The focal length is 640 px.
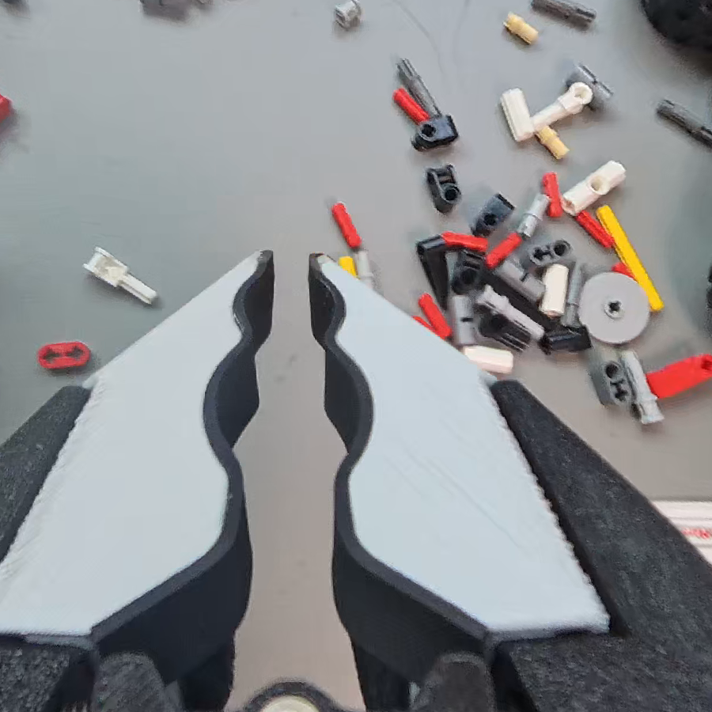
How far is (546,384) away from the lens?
8.75 inches

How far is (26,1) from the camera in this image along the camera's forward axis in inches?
8.07

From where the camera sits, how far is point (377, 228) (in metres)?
0.22

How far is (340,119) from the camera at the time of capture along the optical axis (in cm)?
22.1

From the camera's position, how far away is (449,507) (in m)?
0.08

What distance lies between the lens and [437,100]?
0.23 metres

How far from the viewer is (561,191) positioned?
233 millimetres

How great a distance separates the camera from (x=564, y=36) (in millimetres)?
241

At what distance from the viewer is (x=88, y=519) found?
2.87 inches
